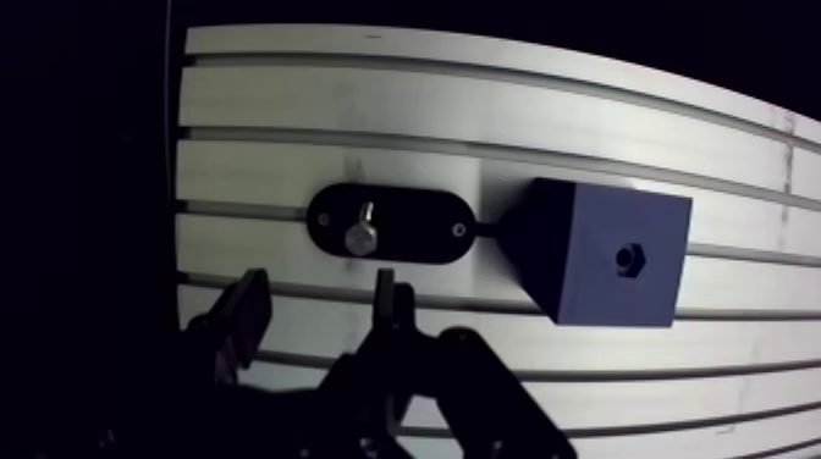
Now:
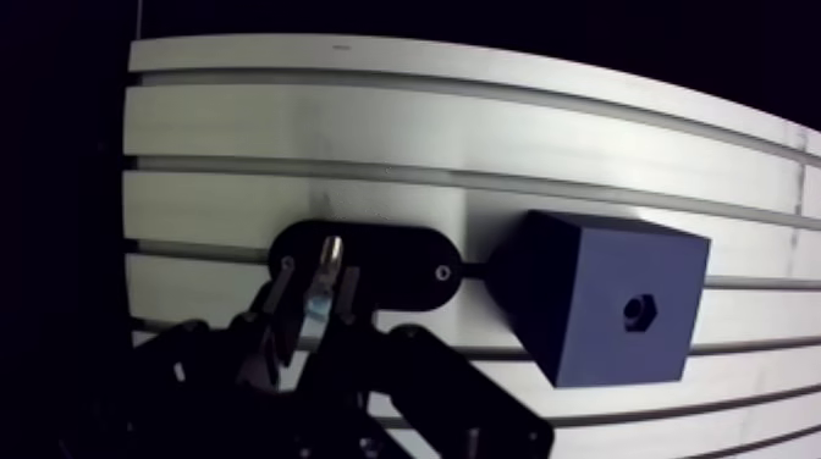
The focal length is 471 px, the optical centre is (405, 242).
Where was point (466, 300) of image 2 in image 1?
[479, 256]
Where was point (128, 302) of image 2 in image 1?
[176, 257]
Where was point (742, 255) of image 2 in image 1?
[733, 227]
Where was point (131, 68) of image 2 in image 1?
[187, 51]
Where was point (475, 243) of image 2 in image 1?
[488, 206]
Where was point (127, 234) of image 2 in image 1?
[179, 196]
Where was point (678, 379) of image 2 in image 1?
[669, 325]
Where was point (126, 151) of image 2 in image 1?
[181, 123]
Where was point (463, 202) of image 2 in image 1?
[478, 169]
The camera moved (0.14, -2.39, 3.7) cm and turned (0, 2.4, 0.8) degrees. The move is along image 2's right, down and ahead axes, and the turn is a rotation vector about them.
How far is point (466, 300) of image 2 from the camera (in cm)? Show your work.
Same point in image 1: (479, 256)
Lens distortion: small
With the camera's turn undone = (479, 256) rotated by (0, -2.4, -0.8) degrees = (459, 255)
Shift in y = 255 − 300 = -45 px
Pixels from centre = 255 − 242 = 13 px
Depth = (focal length × move down − pixels from centre × move ahead) / shift = (471 × (-2.39) − 13 × 3.7) / (-45) = (-1125.69 − 48.1) / (-45) = -1173.79 / (-45) = 26.1 cm
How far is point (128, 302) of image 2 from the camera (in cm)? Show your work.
Same point in image 1: (176, 257)
Lens distortion: too large to triangulate
Depth ≈ 25.3 cm
